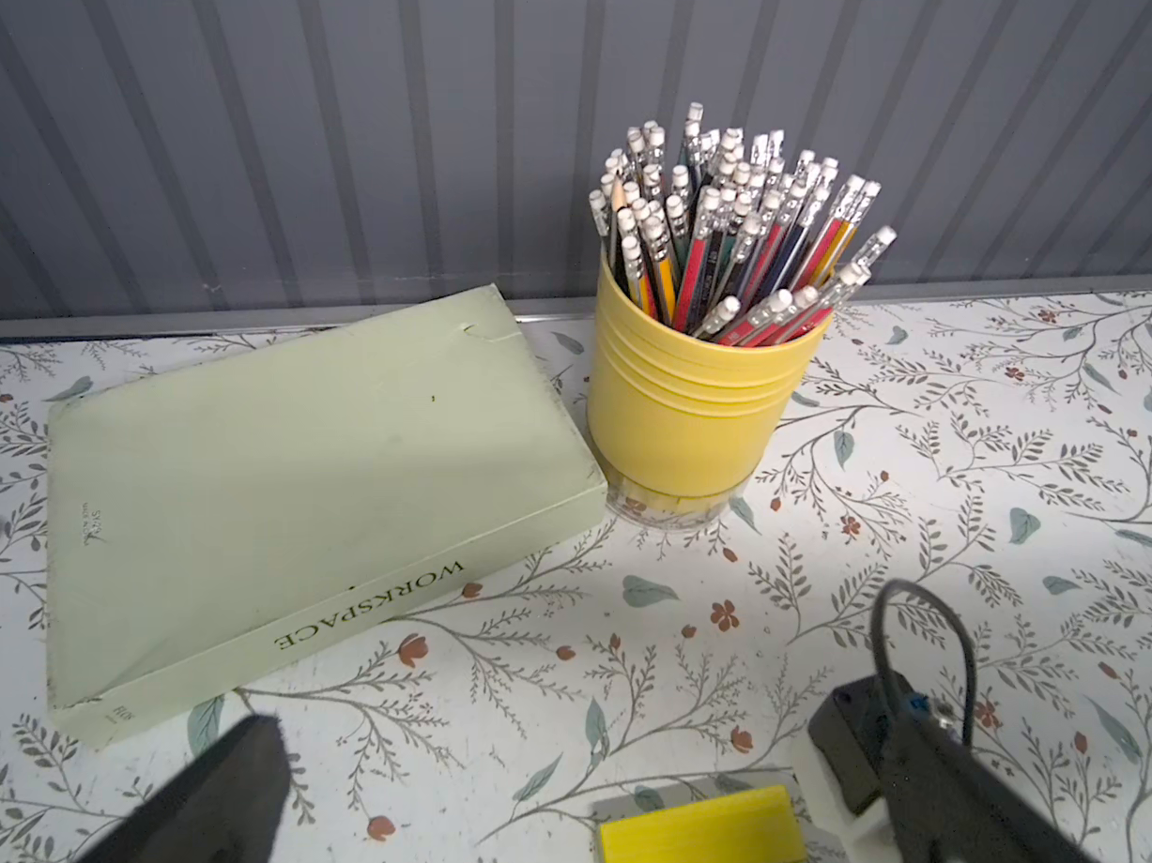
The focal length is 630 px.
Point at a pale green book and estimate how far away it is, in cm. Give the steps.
Pixel: (308, 490)
Opposite edges: (221, 356), (345, 638)
Apparent size = sqrt((345 - 221)^2 + (638 - 356)^2) = 308 px
Real size: about 17.9 cm
Depth = focal length * real size / apparent size = 630 * 17.9 / 308 = 36.6 cm
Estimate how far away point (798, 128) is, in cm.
47.1
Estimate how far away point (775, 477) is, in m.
0.424
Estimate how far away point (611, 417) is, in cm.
33.8
